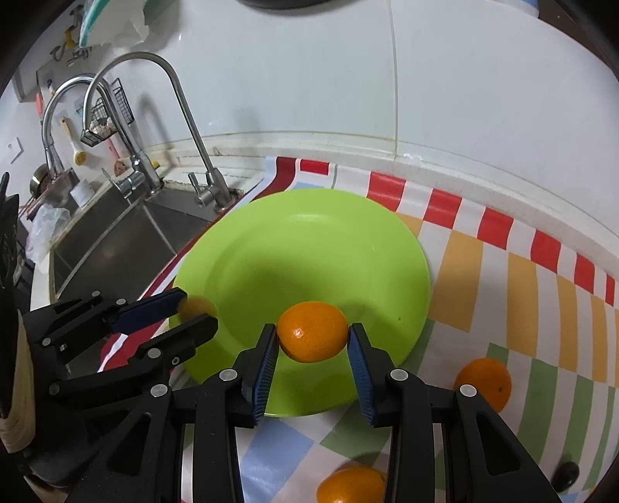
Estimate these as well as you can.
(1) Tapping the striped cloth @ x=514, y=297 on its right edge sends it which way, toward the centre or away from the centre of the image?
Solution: toward the centre
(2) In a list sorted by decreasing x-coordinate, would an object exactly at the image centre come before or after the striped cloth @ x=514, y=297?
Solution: after
